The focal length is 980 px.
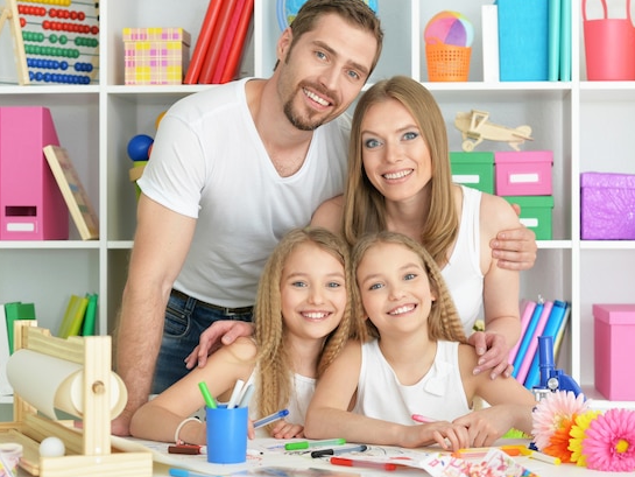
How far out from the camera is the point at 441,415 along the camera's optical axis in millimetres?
1759

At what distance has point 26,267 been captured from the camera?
10.7 feet

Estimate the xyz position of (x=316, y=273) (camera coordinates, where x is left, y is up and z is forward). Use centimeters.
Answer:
(0, -7, 185)

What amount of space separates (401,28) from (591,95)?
620 mm

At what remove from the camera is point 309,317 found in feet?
5.96

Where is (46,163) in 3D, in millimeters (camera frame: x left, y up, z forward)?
(808, 222, 2906)

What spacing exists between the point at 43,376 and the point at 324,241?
0.74 m

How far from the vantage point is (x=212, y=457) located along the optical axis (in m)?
1.34

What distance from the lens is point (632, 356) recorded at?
273 cm

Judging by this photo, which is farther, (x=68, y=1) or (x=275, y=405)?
(x=68, y=1)

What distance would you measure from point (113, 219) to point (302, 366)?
129 cm

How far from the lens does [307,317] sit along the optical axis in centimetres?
182

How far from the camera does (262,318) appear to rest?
184 centimetres

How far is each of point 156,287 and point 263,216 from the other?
1.16 ft

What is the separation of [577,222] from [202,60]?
1.19m

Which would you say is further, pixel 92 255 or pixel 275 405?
pixel 92 255

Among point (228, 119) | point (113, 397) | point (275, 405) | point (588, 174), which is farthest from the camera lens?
point (588, 174)

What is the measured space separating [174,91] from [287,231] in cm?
79

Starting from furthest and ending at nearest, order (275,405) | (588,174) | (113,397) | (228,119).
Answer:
(588,174), (228,119), (275,405), (113,397)

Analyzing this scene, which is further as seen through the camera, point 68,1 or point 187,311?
point 68,1

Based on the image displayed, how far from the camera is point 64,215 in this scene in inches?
121

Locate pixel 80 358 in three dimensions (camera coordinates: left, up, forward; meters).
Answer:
(0.30, -0.15, 1.22)

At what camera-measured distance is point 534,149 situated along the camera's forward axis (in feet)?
10.1
